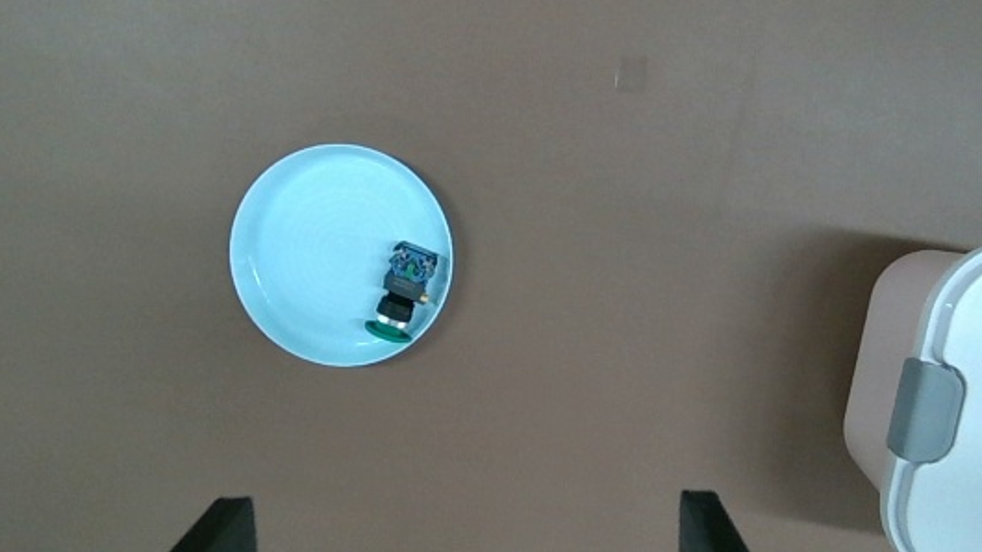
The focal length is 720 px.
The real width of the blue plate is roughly 184 millimeters.
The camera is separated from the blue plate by 600 millimeters.
